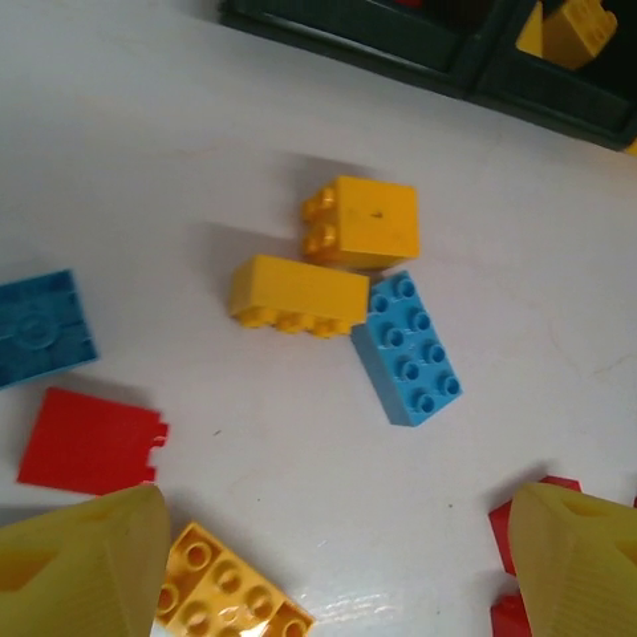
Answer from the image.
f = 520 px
If the small blue lego @ column 32, row 335 were shoved sideways into the yellow lego @ column 360, row 219, which side of the small blue lego @ column 32, row 335 would take the hit, left or right, as the camera sees it?
Answer: Right
Should I tell a person facing the camera to turn to their left from the small blue lego @ column 32, row 335 to find the small blue brick @ column 398, row 345?
Answer: Yes
With y pointing up, when moving the mouse from the yellow lego @ column 360, row 219 to the small blue lego @ column 32, row 335, is the vertical offset negative or positive?
Answer: Negative
